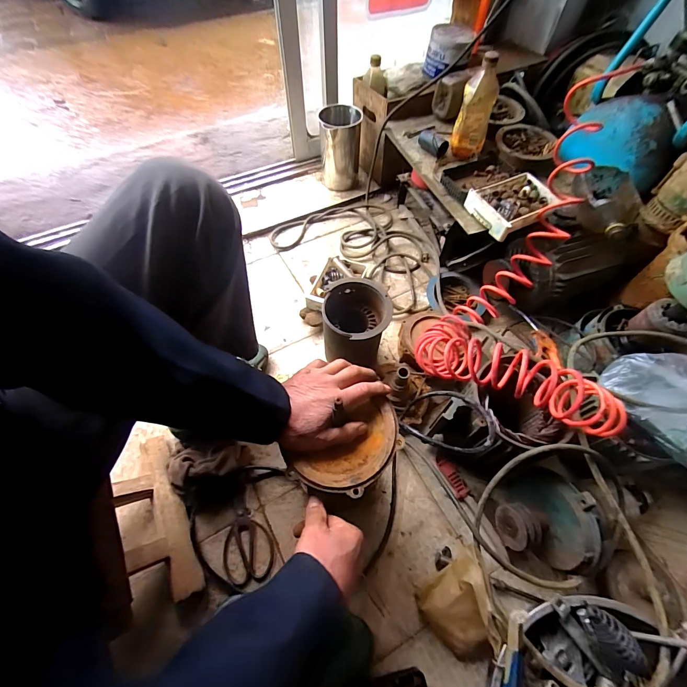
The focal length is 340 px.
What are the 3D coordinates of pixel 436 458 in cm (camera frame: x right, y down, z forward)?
(19.8, 24.7, 72.2)

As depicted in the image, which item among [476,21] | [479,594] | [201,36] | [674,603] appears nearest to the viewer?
[479,594]

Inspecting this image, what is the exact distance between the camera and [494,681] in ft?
1.480

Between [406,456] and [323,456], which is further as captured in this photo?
[406,456]

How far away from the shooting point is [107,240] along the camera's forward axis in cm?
38.0

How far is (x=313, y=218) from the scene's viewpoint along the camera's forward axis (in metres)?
1.177

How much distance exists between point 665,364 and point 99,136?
1.797m

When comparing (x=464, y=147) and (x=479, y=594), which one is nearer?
(x=479, y=594)

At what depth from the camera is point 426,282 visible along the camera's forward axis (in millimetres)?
1015

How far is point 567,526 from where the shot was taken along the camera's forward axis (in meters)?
0.552

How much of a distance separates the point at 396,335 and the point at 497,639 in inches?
24.48

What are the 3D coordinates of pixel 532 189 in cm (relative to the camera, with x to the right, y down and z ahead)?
(44.7, -36.6, 80.0)

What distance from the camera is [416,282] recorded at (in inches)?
40.20

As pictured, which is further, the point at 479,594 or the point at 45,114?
the point at 45,114

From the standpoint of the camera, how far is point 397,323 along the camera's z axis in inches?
36.48

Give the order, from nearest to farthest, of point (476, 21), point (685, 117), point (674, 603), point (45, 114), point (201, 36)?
point (674, 603)
point (685, 117)
point (476, 21)
point (45, 114)
point (201, 36)

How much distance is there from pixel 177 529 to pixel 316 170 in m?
1.231

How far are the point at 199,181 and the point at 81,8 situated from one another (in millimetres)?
2488

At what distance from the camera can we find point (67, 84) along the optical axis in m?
1.446

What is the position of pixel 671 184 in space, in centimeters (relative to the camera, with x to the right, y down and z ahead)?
(75.4, -36.5, 77.8)

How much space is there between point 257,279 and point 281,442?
2.401 feet

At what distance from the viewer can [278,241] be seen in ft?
3.669

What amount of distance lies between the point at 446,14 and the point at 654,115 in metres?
1.191
